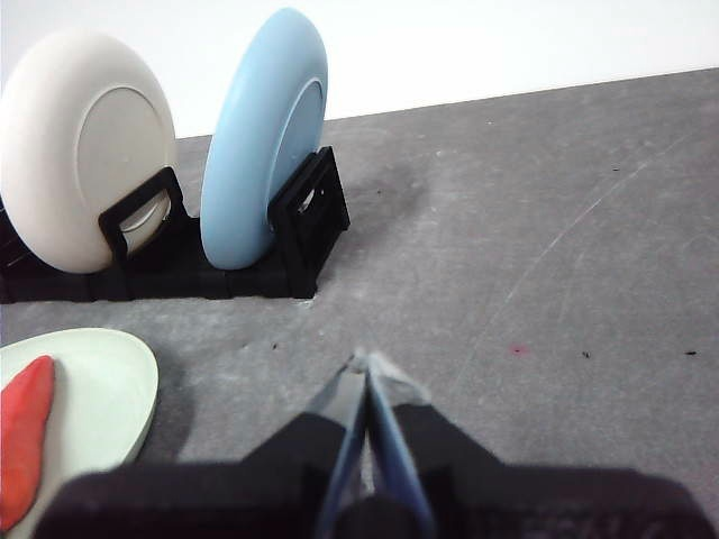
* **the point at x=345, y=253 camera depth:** 434 mm
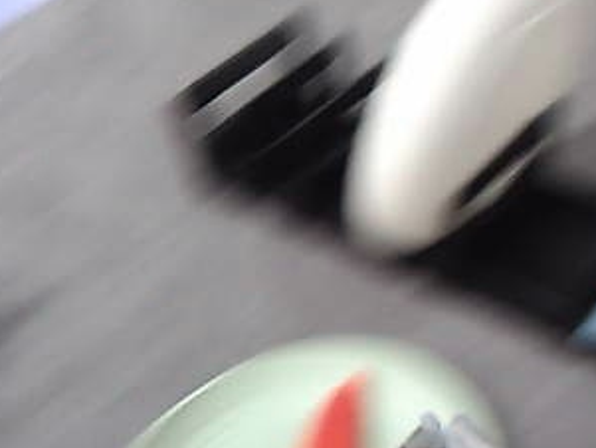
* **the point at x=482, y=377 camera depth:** 495 mm
